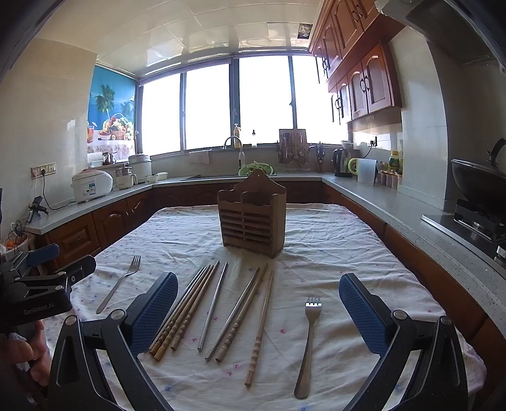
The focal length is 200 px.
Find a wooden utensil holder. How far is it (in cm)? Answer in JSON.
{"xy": [252, 210], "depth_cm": 41.3}
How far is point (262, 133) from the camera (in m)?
2.02
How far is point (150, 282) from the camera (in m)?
0.33
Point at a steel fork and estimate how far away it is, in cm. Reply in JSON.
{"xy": [313, 306], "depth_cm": 25.5}
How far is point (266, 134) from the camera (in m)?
2.02
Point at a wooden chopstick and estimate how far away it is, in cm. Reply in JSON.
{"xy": [243, 311], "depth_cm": 26.2}
